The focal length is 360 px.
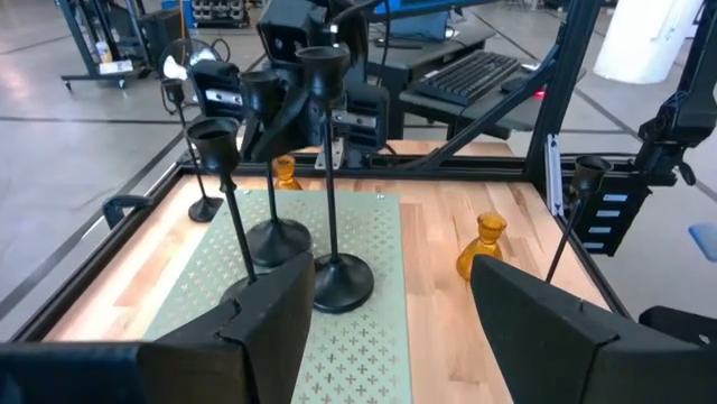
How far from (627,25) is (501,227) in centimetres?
396.6

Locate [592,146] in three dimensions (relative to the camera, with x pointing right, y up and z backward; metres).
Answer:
(1.595, 0.405, -2.494)

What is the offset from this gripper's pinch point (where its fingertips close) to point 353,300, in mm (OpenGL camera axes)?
(-21, -102, -355)

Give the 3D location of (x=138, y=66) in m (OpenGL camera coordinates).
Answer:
(-2.236, 1.381, -3.595)

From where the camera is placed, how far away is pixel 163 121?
302.7 cm

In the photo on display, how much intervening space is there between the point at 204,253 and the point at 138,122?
301.1 centimetres

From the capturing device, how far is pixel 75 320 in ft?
1.539

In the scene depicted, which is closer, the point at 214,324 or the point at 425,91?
the point at 214,324

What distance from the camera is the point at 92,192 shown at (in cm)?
215.7

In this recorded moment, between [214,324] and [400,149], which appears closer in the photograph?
[214,324]

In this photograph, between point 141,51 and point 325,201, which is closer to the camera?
point 325,201

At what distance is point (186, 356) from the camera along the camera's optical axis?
0.044m

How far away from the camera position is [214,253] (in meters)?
0.565

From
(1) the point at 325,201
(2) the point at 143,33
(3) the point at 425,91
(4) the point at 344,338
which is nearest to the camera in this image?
(4) the point at 344,338

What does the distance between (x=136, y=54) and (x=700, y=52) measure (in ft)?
14.278

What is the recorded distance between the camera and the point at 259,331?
0.214ft

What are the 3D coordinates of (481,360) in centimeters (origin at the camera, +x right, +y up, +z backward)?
(14.1, -18.4, -42.7)

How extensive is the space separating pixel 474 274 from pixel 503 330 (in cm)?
2.1

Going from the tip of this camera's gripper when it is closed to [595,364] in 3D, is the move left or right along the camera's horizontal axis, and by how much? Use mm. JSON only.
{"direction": "right", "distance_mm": 28}

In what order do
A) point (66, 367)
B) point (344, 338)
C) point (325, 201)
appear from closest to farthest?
point (66, 367), point (344, 338), point (325, 201)

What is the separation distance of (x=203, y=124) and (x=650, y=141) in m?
0.818

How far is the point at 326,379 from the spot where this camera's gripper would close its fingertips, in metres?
0.341

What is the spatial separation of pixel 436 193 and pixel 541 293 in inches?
25.34

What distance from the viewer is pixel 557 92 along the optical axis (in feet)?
2.046

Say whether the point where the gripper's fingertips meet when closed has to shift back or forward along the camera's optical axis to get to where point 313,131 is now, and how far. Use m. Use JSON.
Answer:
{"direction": "forward", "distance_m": 0.248}

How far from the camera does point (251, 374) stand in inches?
2.45

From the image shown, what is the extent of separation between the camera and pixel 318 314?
18.36 inches
